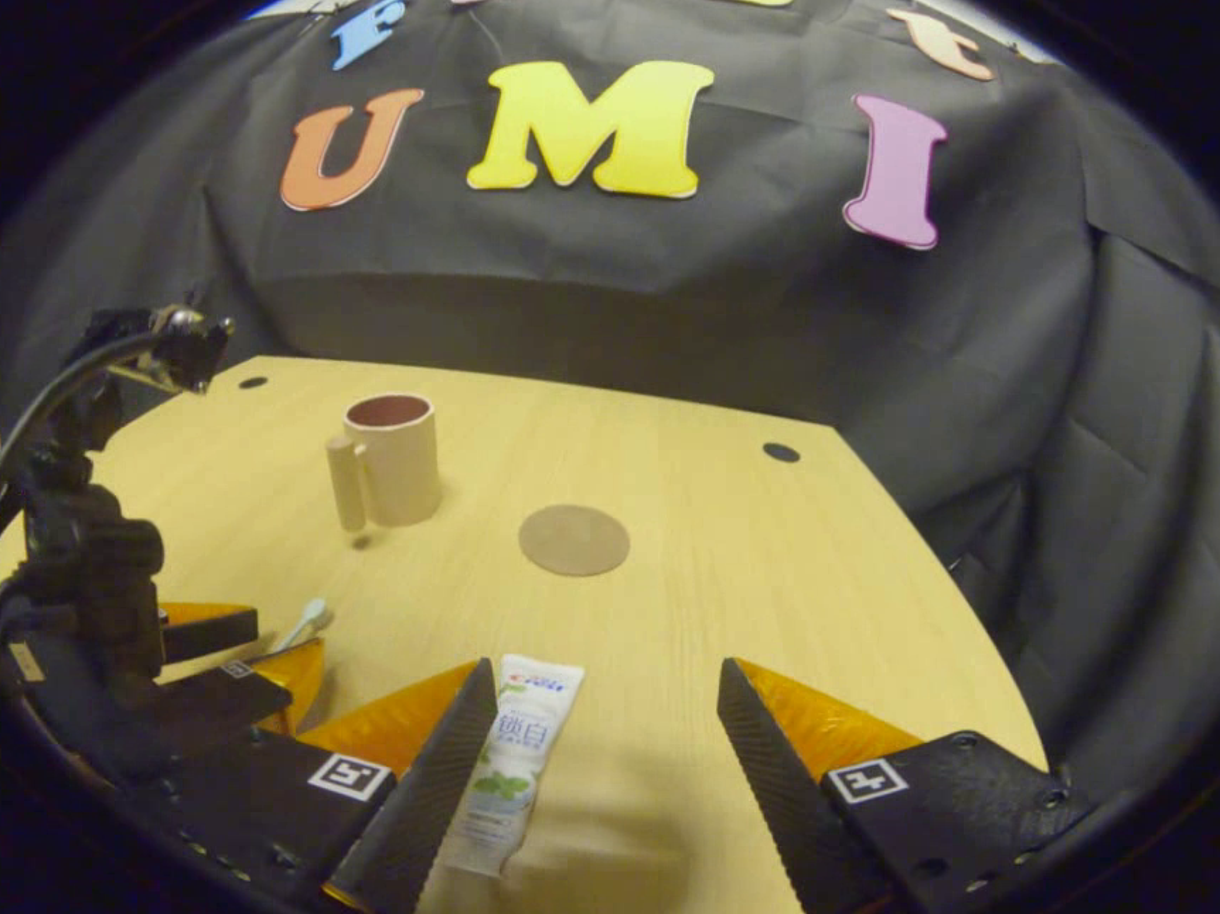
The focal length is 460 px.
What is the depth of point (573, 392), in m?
0.636
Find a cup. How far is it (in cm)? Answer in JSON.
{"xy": [382, 452], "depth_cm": 29.8}
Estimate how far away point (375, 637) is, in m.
0.239
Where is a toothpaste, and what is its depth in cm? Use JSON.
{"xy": [539, 685], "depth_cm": 22.0}
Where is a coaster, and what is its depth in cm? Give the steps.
Position in the image: (572, 536)
Edges: (520, 540), (629, 540)
Size in the image = 629 - 520 = 109 px
Real size ≈ 8.7 cm
Depth = focal length × real size / size in the image = 460 × 8.7 / 109 = 36.7 cm
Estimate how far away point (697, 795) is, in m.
0.180
